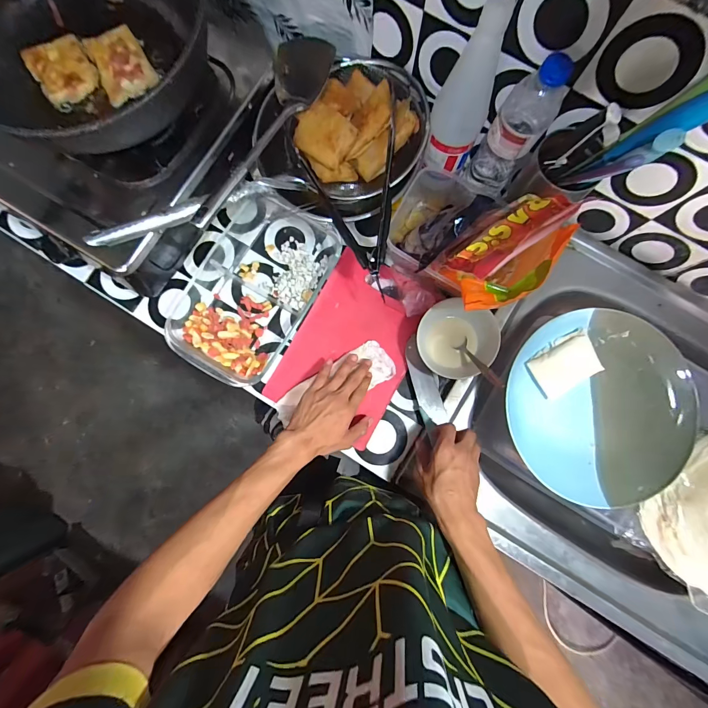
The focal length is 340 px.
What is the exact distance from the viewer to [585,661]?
49.05 inches

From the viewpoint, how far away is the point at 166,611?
0.29m

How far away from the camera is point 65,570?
1161 millimetres

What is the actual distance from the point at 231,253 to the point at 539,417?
54.1 cm

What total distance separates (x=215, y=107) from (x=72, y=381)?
144.6 cm

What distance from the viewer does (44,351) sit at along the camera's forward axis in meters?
1.44

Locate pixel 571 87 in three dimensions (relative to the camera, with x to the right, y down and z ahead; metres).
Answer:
(0.250, -0.306, 0.389)

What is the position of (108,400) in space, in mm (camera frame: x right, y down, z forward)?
(-1016, 194, 1400)

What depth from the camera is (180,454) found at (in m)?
1.39

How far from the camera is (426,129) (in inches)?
18.35

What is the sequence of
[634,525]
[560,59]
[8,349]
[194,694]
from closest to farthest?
[194,694] → [560,59] → [634,525] → [8,349]

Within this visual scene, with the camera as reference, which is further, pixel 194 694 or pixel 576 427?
pixel 576 427

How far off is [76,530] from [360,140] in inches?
67.89

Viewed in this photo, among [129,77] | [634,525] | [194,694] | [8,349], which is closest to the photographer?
[194,694]

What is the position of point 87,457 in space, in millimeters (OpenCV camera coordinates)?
(-1094, 424, 1386)

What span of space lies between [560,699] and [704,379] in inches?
17.03

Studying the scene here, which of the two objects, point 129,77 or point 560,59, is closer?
point 560,59

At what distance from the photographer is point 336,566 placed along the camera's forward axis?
344 millimetres

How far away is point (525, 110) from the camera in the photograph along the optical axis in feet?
1.28

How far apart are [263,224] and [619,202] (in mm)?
531

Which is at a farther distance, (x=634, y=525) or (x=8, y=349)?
(x=8, y=349)

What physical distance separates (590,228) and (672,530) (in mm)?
447

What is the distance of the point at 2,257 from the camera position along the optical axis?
1478 millimetres
